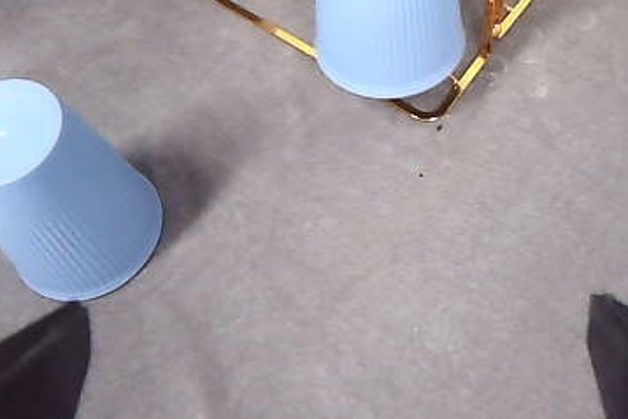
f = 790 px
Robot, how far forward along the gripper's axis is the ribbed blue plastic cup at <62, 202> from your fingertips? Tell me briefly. Looks like 221 mm.
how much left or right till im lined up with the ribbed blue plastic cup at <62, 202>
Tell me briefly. From here, 126 mm to the left.
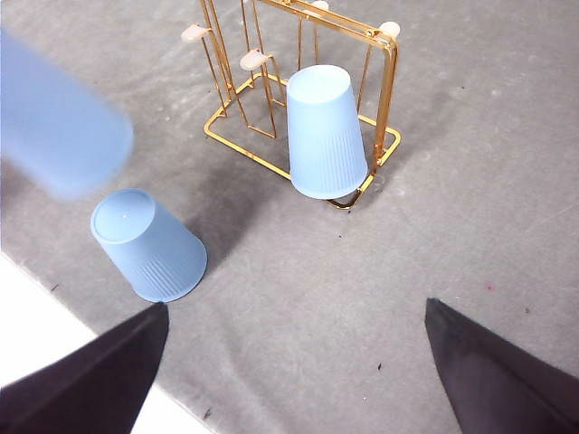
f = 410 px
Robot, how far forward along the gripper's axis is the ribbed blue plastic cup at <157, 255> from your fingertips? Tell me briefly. Looks like 224 mm.
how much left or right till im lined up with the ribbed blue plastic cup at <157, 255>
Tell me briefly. From here, 125 mm to the left.
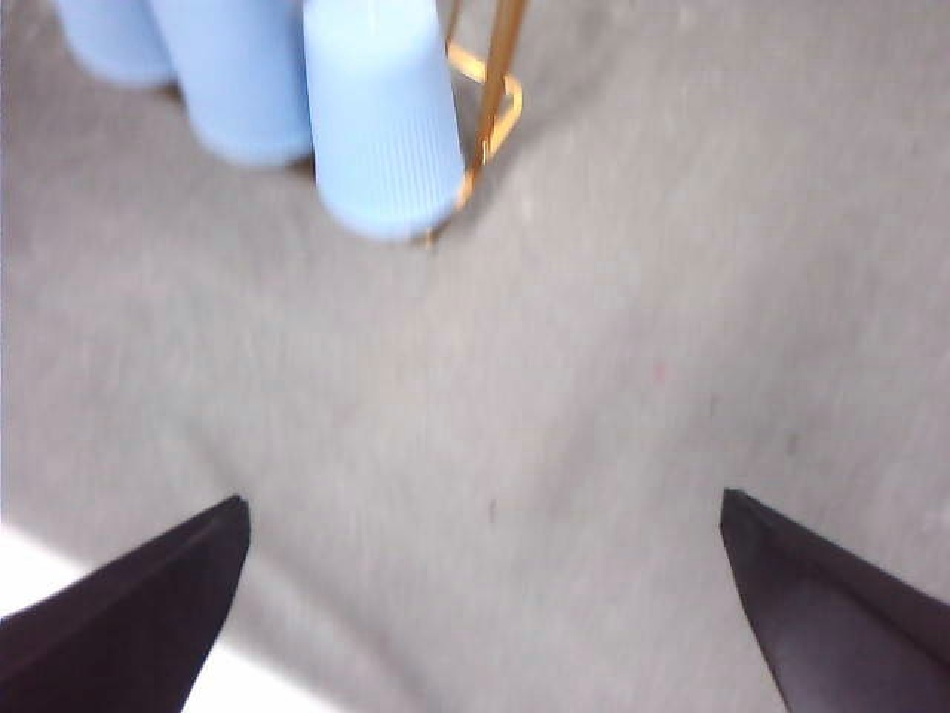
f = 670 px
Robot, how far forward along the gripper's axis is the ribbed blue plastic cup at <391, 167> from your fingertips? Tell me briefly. Looks like 225 mm.
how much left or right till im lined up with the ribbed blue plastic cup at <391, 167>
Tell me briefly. From here, 46 mm to the left.
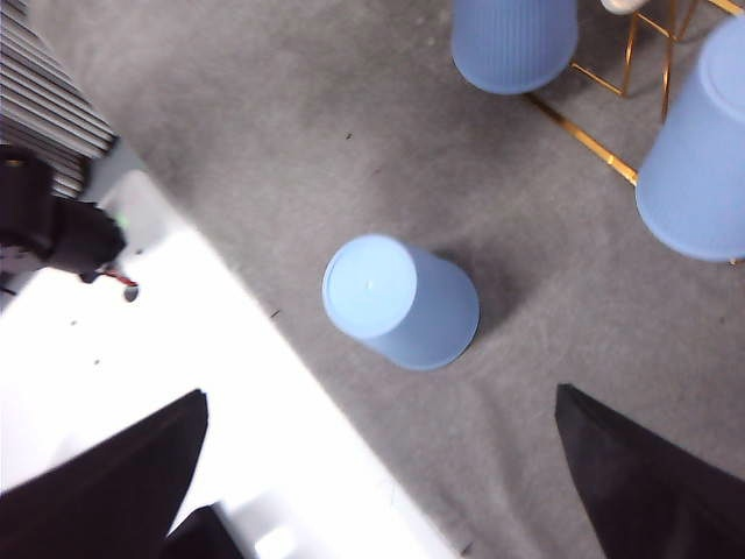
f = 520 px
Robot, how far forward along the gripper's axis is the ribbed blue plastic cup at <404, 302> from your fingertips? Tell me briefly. Looks like 147 mm.
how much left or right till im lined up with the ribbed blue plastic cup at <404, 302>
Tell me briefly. From here, 11 mm to the right.
